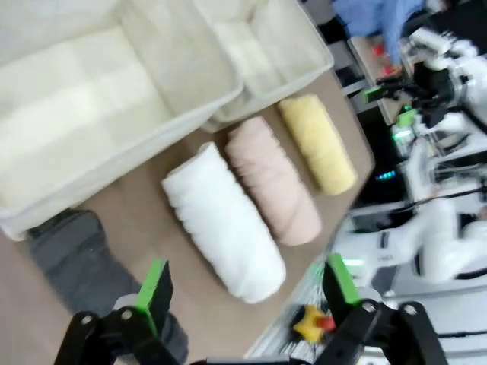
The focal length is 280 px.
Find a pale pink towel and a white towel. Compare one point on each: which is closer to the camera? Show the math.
Pale pink towel: pixel (262, 165), depth ~ 40.7 cm
White towel: pixel (224, 223), depth ~ 32.6 cm
Depths: 32.6 < 40.7
Closer to the camera: white towel
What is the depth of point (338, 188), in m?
0.548
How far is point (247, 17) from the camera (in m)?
0.527
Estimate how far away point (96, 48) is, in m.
0.313
